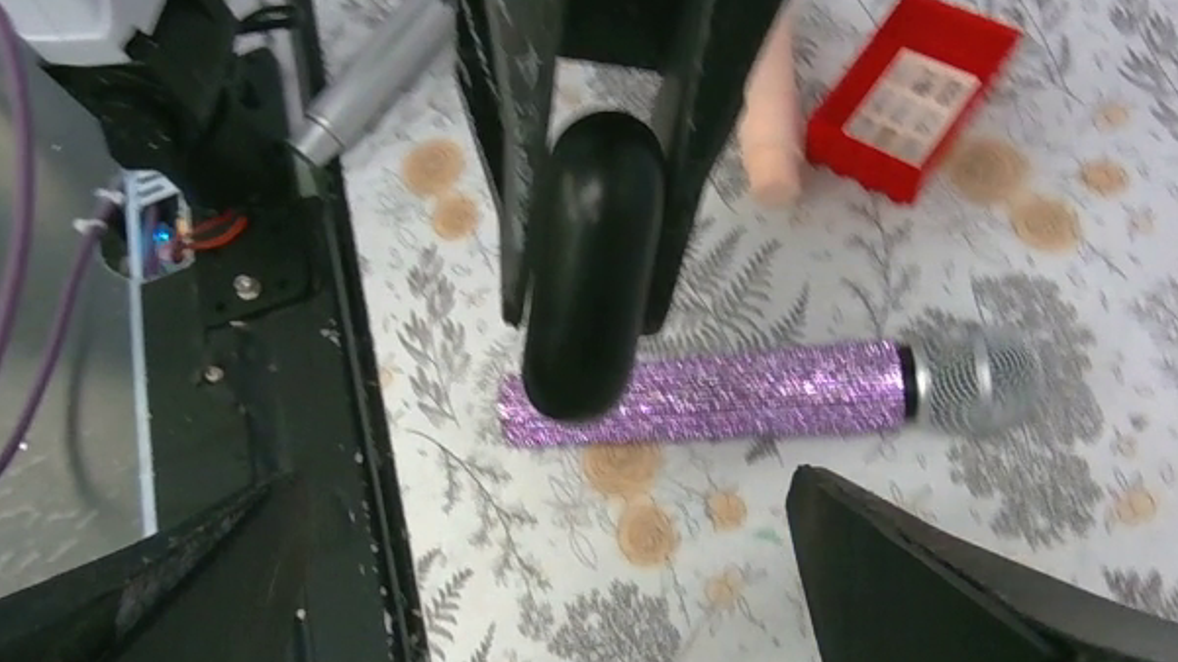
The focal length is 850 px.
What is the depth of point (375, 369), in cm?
46.9
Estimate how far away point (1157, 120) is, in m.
0.422
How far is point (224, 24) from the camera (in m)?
0.441
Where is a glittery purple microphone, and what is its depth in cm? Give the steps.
Position in the image: (847, 388)
Edge pixels: (500, 397), (1039, 382)
Apparent size = sqrt((1039 - 500)^2 + (397 - 382)^2) = 539 px
Actual size ≈ 23.4 cm
Distance = focal length * actual size / apparent size = 850 * 23.4 / 539 = 36.9 cm
